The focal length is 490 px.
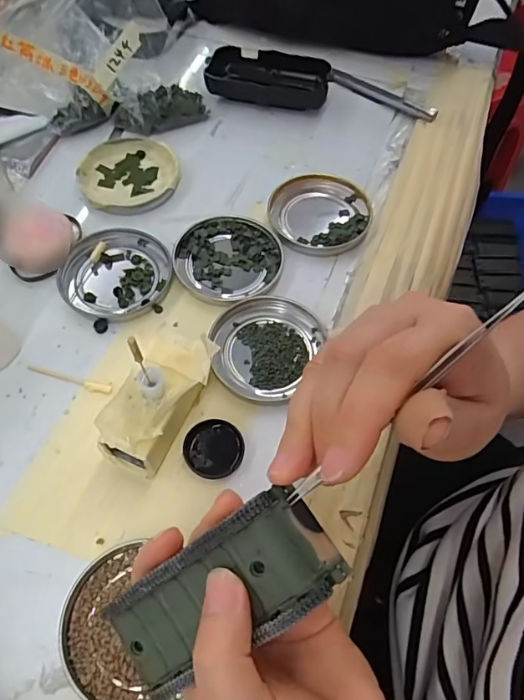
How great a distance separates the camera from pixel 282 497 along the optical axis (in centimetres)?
18.2

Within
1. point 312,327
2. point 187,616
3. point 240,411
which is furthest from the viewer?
point 312,327

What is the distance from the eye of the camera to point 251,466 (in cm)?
29.5

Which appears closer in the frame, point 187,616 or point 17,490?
point 187,616

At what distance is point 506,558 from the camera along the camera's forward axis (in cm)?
26.2

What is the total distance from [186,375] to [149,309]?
0.08 metres

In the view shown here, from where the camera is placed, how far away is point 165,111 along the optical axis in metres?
0.43

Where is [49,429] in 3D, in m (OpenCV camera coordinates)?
(-0.132, 0.050, 0.297)

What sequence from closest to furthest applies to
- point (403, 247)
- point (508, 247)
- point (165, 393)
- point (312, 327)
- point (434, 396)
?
point (434, 396)
point (165, 393)
point (312, 327)
point (403, 247)
point (508, 247)

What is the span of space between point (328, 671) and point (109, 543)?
5.29 inches

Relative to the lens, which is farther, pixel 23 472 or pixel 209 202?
pixel 209 202

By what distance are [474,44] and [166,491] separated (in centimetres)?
50.6

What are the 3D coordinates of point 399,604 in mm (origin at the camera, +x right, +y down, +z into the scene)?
(103, 192, 360)

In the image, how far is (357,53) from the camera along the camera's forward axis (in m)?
0.51

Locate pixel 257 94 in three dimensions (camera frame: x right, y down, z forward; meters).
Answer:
(-0.005, -0.226, 0.451)

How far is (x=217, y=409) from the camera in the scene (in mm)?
306

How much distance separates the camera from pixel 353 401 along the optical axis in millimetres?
167

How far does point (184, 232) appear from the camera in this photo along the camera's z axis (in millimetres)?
380

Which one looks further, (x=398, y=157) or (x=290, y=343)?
(x=398, y=157)

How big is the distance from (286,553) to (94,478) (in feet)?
0.49

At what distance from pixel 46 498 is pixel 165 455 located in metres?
0.07

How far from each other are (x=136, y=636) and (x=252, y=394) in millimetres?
157

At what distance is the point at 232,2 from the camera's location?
50.8 cm
